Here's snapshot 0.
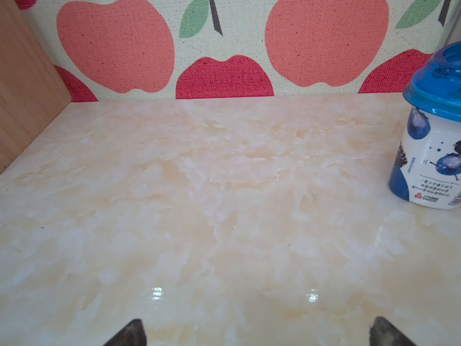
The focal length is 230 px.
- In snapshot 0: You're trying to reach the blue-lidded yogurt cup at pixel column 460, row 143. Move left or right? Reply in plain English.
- The blue-lidded yogurt cup at pixel column 460, row 143 is positioned to the gripper's right.
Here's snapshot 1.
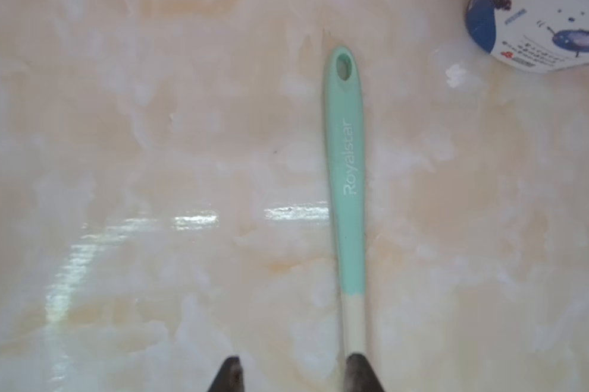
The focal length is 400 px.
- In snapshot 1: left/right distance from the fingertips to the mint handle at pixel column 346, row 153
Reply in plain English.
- Lining my fingers up with the mint handle at pixel column 346, row 153 takes a sideways move of 2.7 centimetres right.
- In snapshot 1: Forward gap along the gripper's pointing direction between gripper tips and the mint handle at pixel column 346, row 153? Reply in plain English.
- Projected onto the approach axis, the distance from the fingertips to the mint handle at pixel column 346, row 153 comes to 12.2 centimetres.
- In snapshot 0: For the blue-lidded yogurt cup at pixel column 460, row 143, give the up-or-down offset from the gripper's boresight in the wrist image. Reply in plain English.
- The up/down offset of the blue-lidded yogurt cup at pixel column 460, row 143 from the tool axis, in the end effector's frame, is 4.5 centimetres up.
